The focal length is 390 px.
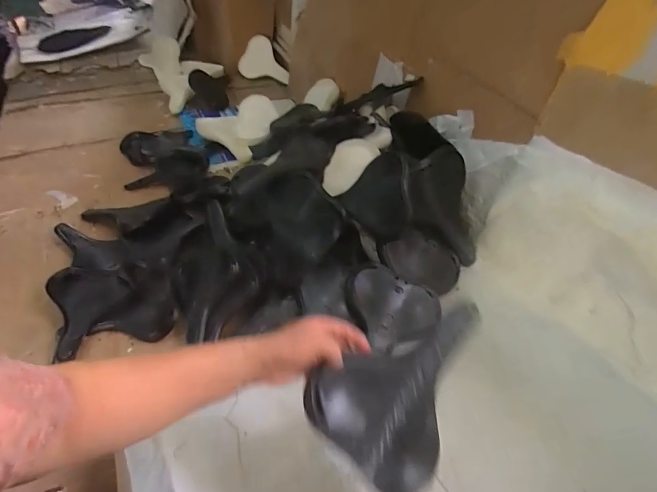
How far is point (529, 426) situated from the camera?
21.58 inches

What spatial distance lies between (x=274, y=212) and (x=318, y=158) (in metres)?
0.162

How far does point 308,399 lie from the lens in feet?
1.458

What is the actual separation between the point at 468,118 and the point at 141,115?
1.194 meters

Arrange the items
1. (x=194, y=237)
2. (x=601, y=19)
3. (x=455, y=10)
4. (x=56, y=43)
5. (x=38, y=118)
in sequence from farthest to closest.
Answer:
1. (x=56, y=43)
2. (x=38, y=118)
3. (x=455, y=10)
4. (x=194, y=237)
5. (x=601, y=19)

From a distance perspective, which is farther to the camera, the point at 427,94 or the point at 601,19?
the point at 427,94

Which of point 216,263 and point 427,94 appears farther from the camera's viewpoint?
point 427,94

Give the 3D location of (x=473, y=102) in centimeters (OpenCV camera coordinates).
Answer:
(35.7, -36.0, 101.4)

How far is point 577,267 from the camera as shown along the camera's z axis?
2.344 ft

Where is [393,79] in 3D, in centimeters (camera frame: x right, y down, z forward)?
(17.8, -47.6, 112.8)

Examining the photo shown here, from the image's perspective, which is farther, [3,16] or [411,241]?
[3,16]

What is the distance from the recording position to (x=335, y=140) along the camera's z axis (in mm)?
944

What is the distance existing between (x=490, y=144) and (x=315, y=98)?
2.315ft

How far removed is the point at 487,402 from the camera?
1.884 feet

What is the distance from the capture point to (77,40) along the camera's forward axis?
5.702ft

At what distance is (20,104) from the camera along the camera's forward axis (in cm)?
141.5

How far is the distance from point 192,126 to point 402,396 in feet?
4.131

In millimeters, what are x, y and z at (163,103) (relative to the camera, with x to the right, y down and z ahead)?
(-657, -563, 1472)

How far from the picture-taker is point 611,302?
0.690 m

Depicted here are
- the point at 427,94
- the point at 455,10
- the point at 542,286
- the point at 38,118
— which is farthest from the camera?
the point at 38,118

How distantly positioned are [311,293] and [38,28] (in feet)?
7.113

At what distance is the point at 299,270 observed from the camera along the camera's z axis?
750 mm

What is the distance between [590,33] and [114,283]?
3.297ft
